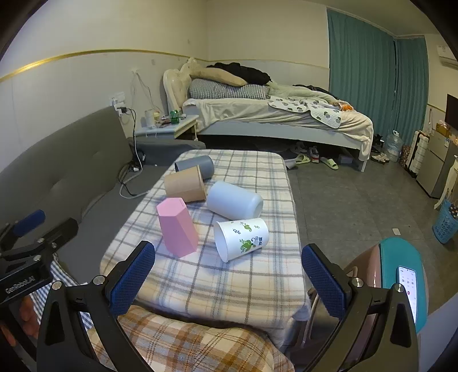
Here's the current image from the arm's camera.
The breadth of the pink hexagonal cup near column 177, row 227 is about 5.7 cm.
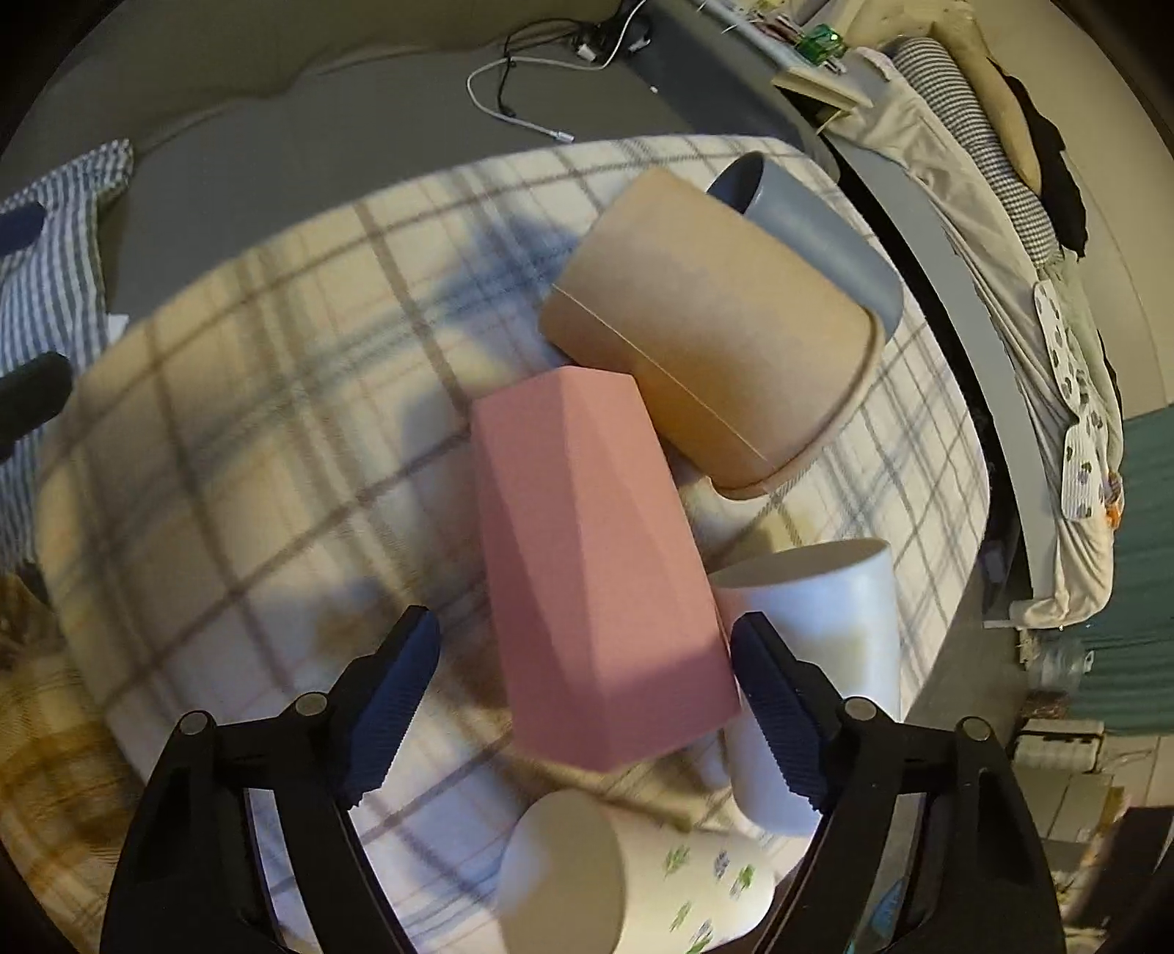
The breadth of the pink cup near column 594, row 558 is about 5.4 cm.
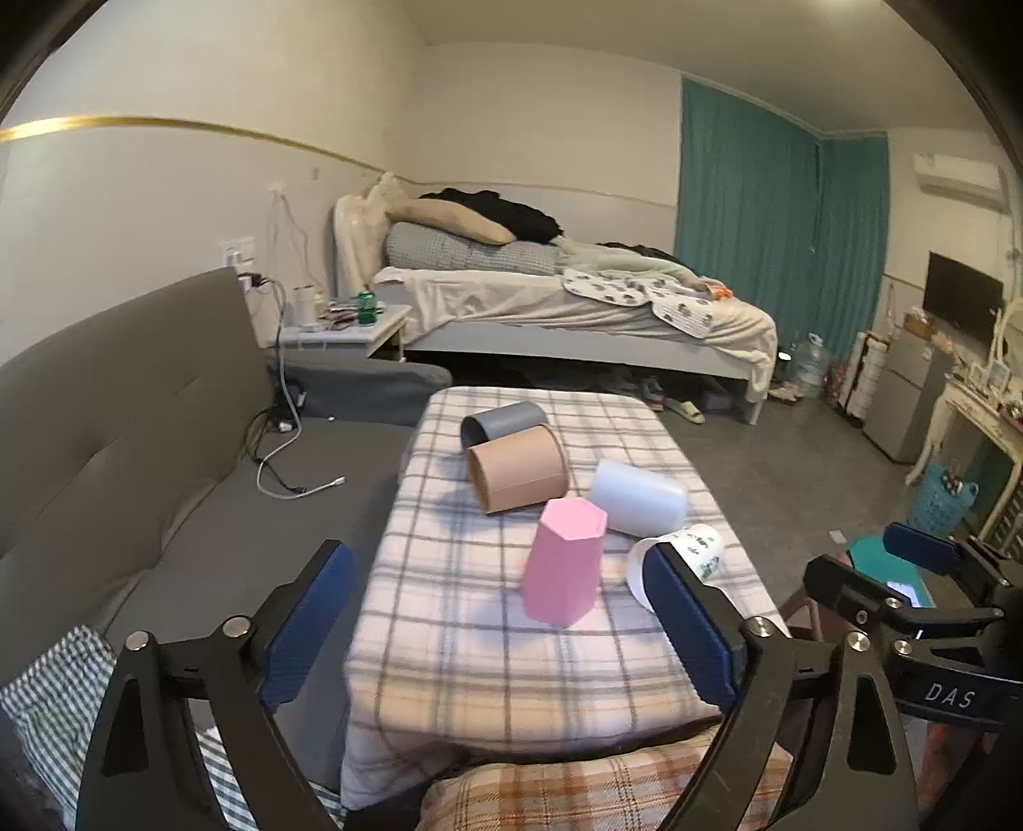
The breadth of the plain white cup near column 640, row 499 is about 7.0 cm.
